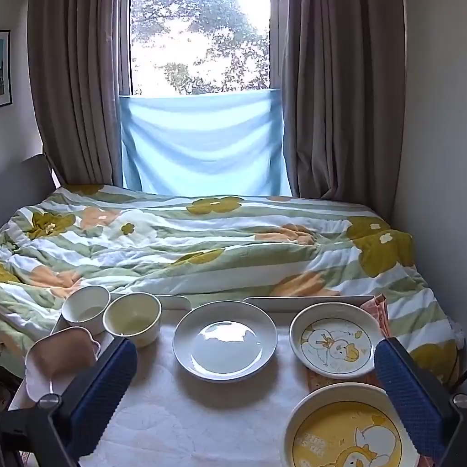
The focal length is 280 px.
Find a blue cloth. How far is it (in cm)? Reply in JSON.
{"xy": [214, 143], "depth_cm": 152.7}
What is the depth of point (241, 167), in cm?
160.0
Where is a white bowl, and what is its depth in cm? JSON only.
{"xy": [222, 341], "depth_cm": 48.4}
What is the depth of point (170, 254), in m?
1.030
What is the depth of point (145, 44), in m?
1.203
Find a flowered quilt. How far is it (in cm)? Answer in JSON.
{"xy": [191, 232], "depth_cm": 116.0}
